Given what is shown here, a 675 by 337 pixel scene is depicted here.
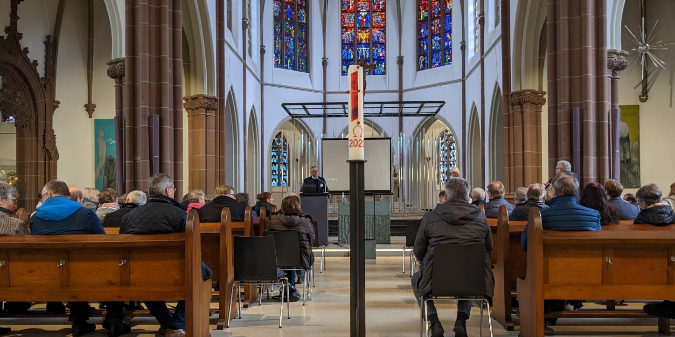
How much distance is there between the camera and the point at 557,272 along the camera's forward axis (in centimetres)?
453

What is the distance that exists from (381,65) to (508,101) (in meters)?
10.4

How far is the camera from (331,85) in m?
25.1

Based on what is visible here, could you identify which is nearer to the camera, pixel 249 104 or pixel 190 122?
pixel 190 122

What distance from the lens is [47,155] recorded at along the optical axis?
15.8m

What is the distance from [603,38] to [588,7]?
0.53 metres

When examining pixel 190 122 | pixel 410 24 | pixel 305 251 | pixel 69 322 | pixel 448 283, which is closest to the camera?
pixel 448 283

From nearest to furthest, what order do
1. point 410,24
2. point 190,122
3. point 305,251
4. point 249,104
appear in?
1. point 305,251
2. point 190,122
3. point 249,104
4. point 410,24

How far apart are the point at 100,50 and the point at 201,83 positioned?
3298 mm

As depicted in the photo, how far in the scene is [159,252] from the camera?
4622mm

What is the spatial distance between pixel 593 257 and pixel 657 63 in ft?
40.4

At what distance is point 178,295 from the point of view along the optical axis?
4565 millimetres

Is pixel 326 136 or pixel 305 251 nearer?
pixel 305 251

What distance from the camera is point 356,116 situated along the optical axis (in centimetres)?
309

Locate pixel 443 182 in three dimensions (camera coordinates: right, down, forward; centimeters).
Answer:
(394, 54, 2420)

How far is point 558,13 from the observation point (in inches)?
408

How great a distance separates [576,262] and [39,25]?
1452 cm

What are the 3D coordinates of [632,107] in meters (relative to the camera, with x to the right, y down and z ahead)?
(7.09, -1.47, 15.71)

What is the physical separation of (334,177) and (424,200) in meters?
7.87

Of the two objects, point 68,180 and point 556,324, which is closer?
point 556,324

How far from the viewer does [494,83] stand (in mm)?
17693

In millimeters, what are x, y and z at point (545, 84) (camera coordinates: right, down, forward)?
(5012, -2026, 15754)

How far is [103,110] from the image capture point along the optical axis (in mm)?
16638
